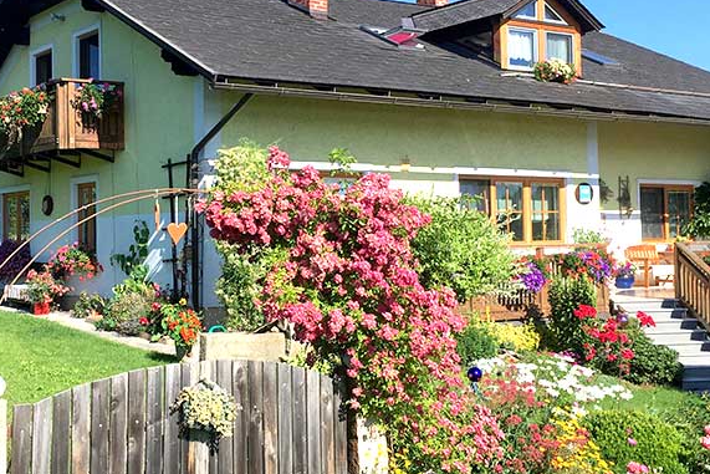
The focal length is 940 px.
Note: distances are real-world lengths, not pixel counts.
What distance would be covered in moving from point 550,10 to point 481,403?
480 inches

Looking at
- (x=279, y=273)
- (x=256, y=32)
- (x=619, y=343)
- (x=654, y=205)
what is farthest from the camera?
(x=654, y=205)

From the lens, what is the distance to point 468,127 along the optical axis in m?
17.0

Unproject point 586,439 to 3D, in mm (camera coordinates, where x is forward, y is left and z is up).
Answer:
(8190, -1936, -1707)

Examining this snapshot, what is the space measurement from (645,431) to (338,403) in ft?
9.03

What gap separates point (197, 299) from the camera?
571 inches

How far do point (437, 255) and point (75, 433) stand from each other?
6.65 m

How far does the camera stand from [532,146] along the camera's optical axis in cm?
1802

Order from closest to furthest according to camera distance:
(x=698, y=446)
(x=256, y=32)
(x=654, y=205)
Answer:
1. (x=698, y=446)
2. (x=256, y=32)
3. (x=654, y=205)

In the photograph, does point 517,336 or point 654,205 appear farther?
point 654,205

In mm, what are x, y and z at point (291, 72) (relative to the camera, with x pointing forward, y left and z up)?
(14079, 957, 2473)

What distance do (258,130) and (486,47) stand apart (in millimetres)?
6308

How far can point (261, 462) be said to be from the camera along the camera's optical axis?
6.83 meters

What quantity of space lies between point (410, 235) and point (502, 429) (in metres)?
1.95

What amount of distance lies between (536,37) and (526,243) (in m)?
4.20

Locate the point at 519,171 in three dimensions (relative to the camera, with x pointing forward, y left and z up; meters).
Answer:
(17.72, -3.01, 1.22)

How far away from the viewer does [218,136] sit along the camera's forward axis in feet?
46.6

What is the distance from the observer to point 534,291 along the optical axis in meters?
15.1

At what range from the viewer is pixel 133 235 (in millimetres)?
15772

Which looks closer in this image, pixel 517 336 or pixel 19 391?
pixel 19 391

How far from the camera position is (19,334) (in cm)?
1313

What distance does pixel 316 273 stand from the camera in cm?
706

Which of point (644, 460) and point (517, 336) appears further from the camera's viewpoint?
point (517, 336)
